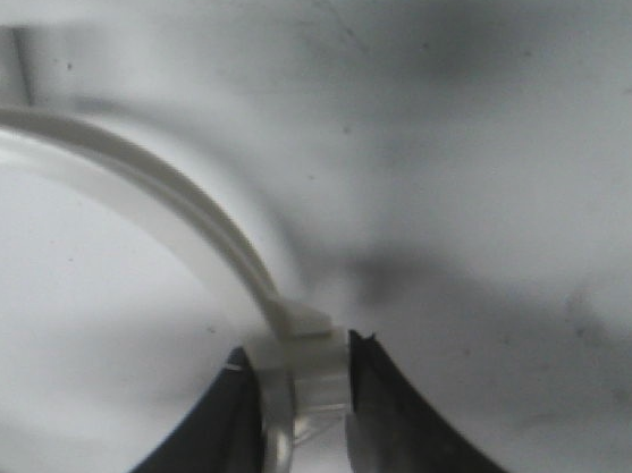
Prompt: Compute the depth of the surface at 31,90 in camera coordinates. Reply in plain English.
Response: Its depth is about 5.2 in.

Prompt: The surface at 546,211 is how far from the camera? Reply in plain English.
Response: Maybe 5.3 in.

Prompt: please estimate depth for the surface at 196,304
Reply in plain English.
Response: I'd estimate 5.7 in.

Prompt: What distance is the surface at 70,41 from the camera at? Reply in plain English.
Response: I'd estimate 5.1 in.

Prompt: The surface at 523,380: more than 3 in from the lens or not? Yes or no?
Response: Yes.

